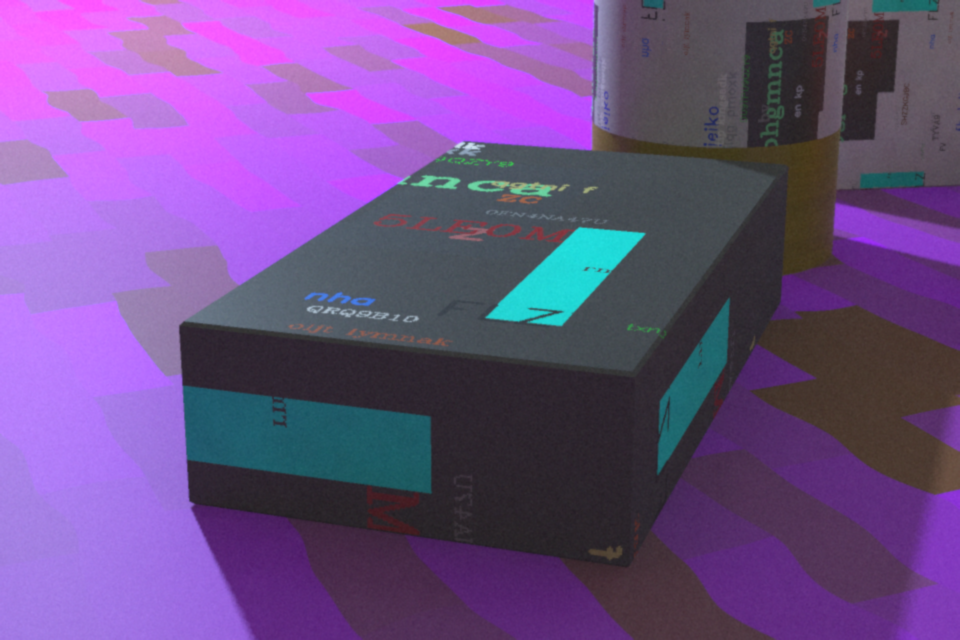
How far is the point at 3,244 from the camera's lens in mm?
562

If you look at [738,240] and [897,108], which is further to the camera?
[897,108]

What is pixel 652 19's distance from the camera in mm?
508

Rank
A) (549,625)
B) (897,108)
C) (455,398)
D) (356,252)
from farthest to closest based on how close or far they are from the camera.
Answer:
(897,108) > (356,252) > (455,398) > (549,625)

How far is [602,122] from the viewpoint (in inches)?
21.06

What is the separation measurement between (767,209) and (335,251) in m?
0.121

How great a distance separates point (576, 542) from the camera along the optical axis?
0.347 m

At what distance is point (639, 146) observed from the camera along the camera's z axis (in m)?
0.522

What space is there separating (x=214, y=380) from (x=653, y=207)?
13.5 cm

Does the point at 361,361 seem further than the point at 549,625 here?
Yes

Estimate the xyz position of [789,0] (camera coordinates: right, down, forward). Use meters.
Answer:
(0.087, -0.090, 0.502)

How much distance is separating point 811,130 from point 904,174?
0.390 ft

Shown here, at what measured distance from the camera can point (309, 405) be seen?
0.357 metres

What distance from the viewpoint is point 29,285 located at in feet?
1.708

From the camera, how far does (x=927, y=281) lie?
0.523 m

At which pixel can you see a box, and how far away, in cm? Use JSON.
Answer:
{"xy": [491, 350], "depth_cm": 34.4}

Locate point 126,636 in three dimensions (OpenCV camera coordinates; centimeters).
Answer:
(-6.4, 5.7, 32.0)

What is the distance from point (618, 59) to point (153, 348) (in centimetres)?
16.1
